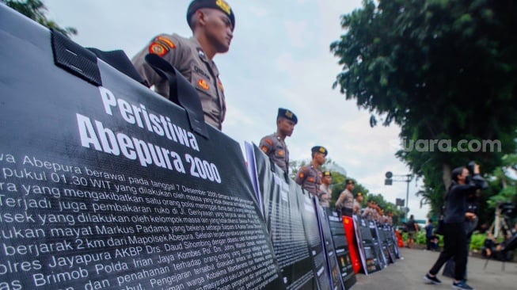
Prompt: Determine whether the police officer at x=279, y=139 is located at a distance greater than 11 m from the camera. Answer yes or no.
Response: no

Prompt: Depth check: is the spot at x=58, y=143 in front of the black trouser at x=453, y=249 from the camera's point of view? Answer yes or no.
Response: yes

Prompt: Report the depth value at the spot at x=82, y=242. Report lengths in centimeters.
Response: 148.7 cm

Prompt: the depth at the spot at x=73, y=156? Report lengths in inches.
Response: 60.0 in

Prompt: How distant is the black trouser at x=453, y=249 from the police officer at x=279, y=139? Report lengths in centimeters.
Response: 240.9 cm

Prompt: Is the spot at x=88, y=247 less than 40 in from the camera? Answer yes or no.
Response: no

